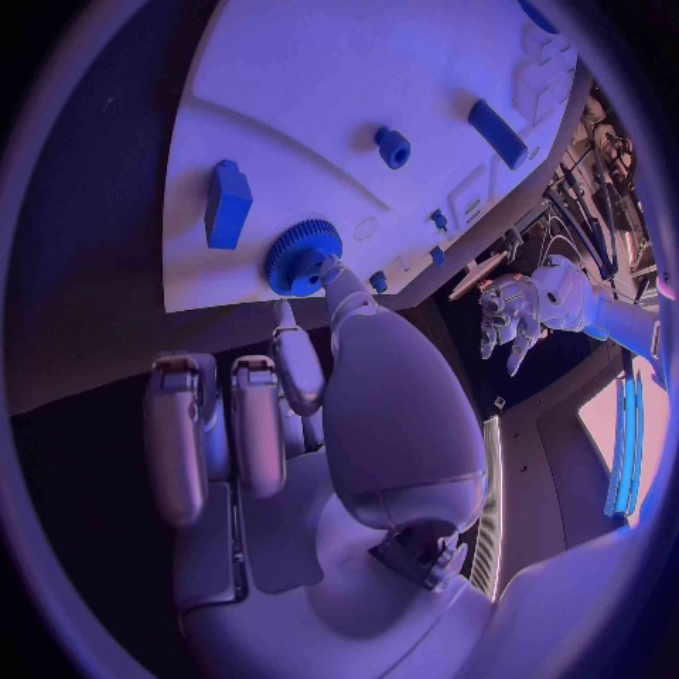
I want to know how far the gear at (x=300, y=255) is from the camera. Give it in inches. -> Roughly 4.7 in
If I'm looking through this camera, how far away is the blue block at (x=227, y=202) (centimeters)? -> Roughly 5.1 cm
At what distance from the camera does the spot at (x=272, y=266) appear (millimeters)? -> Roughly 115 mm
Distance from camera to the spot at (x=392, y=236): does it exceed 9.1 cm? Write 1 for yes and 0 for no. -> 1
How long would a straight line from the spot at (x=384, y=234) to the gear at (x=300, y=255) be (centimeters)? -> Roughly 9.5 cm
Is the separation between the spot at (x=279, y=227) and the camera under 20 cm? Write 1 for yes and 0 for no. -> 1
